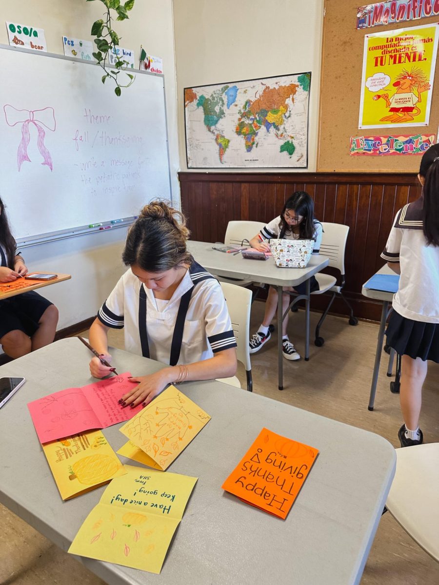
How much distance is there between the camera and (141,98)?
3340 millimetres

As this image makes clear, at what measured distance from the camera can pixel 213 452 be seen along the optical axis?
2.70ft

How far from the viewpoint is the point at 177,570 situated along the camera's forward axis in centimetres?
59

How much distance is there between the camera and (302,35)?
295 centimetres

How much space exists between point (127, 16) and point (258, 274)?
221 centimetres

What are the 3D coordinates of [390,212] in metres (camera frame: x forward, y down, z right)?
(2.93, -0.61, 1.30)

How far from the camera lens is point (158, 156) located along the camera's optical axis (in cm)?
363

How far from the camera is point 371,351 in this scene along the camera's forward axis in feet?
9.01

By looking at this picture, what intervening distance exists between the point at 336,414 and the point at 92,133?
2640 millimetres

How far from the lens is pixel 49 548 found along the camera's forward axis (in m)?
1.38

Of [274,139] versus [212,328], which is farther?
[274,139]

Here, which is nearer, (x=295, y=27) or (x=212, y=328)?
(x=212, y=328)

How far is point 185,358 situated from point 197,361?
98 millimetres

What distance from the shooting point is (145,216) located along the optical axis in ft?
3.90

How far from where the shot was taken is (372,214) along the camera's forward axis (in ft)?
9.86

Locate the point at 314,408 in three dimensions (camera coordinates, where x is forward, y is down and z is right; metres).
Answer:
(2.13, 0.64, 0.53)

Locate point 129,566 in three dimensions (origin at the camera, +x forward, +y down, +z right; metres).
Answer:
(0.60, 0.43, -0.14)

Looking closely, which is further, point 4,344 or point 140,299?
point 4,344

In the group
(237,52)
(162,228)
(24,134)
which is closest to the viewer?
(162,228)

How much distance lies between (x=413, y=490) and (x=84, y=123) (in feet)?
9.92

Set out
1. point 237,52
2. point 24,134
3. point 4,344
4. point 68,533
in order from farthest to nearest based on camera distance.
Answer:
point 237,52 > point 24,134 > point 4,344 > point 68,533

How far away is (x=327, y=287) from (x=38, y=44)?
2.54 m

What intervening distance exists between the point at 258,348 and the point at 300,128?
1827 mm
